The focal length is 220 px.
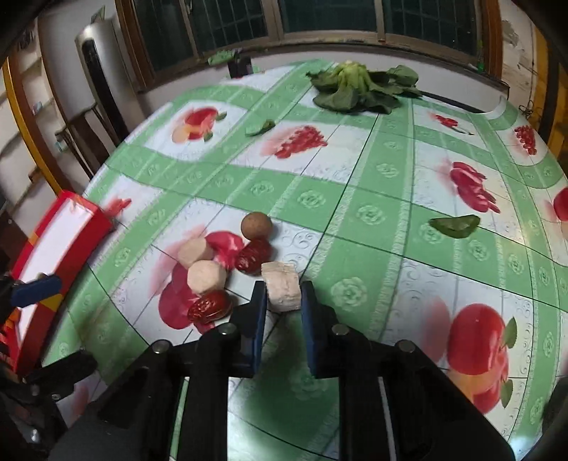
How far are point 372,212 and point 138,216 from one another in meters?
0.240

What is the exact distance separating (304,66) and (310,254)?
43.9 centimetres

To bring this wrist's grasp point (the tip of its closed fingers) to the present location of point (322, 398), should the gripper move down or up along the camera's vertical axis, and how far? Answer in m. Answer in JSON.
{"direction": "down", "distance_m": 0.049}

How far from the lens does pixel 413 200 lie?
16.2 centimetres

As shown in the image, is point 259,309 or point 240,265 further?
point 240,265

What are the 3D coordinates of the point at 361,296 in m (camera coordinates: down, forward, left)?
(0.038, 0.122, -0.048)

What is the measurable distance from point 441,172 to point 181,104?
17.44 inches

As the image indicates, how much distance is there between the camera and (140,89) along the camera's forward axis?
4.316ft

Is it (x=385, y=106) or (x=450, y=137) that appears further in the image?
(x=385, y=106)

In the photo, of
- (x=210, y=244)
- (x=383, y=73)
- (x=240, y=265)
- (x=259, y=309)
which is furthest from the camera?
(x=383, y=73)

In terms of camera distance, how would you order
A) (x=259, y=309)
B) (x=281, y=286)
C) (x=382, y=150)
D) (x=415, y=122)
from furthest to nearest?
(x=415, y=122), (x=382, y=150), (x=281, y=286), (x=259, y=309)

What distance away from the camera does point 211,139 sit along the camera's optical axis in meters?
0.293

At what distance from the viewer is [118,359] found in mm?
110

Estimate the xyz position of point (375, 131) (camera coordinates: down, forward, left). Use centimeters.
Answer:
(-13.7, 24.7, -12.4)

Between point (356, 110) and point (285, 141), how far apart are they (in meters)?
0.154

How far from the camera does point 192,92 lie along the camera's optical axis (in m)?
0.365

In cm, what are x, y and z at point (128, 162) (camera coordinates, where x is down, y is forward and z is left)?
(-12.1, 28.8, 25.8)

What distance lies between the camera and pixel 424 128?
0.808 feet

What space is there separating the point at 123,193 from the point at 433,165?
1.340 ft

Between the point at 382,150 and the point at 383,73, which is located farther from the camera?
the point at 383,73

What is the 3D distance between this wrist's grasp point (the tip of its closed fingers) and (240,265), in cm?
3.2

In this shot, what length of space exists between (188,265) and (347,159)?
0.181 metres

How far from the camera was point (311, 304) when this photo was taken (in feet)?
0.317

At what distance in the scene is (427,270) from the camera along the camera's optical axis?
122 mm

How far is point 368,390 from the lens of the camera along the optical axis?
0.154 ft

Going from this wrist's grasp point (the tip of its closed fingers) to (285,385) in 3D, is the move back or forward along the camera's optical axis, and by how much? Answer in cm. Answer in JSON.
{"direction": "back", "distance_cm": 3.3}

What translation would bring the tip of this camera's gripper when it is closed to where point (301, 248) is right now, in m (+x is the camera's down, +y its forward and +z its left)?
(-0.027, 0.022, -0.013)
